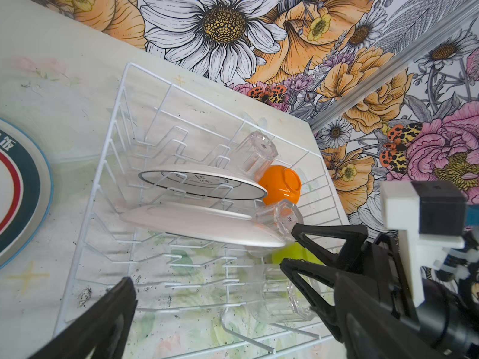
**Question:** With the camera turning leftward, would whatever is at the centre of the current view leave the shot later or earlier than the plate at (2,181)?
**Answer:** earlier

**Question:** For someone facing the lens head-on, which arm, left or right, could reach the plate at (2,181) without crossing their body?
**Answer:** right

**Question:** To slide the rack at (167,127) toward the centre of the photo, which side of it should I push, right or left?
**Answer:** left

